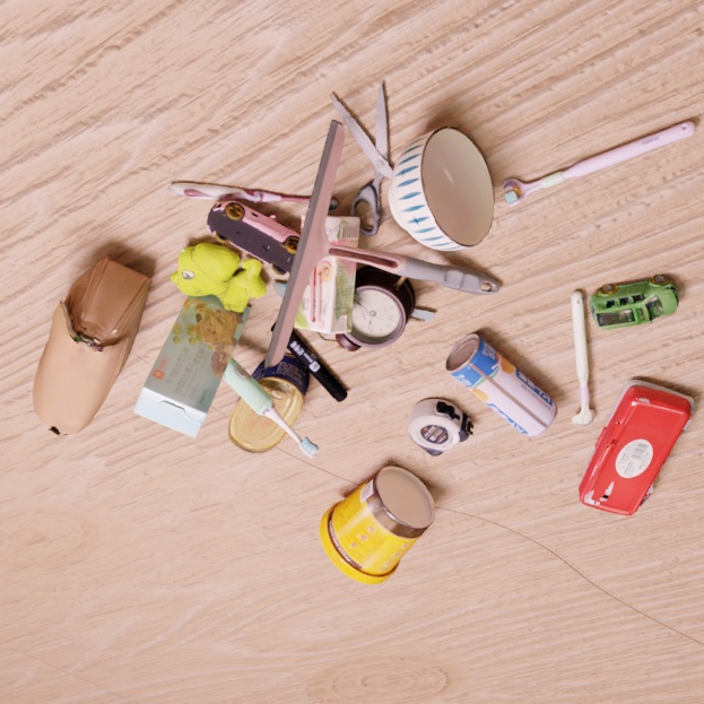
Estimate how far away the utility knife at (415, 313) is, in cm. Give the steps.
Edges: (274, 287), (435, 316)
True size parallel to the image plane ≈ 18.4 cm
Size in the image = √((435 - 274)² + (316 - 287)²) = 164 px
Focal length ≈ 1040 px
Distance from the camera = focal length · true size / size in the image = 1040 · 18.4 / 164 = 116.7 cm
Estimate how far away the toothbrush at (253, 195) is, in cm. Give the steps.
Edges: (169, 187), (337, 205)
True size parallel to the image plane ≈ 17.9 cm
Size in the image = √((337 - 169)² + (205 - 187)²) = 169 px
Distance from the camera = focal length · true size / size in the image = 1040 · 17.9 / 169 = 110.2 cm
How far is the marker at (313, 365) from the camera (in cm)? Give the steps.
Edges: (289, 336), (346, 398)
True size parallel to the image plane ≈ 10.0 cm
Size in the image = √((346 - 289)² + (398 - 336)²) = 84 px
Distance from the camera = focal length · true size / size in the image = 1040 · 10.0 / 84 = 123.8 cm
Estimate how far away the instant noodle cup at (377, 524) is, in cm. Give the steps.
Edges: (334, 565), (421, 479)
True size parallel to the image plane ≈ 15.6 cm
Size in the image = √((421 - 334)² + (565 - 479)²) = 122 px
Distance from the camera = focal length · true size / size in the image = 1040 · 15.6 / 122 = 133.0 cm
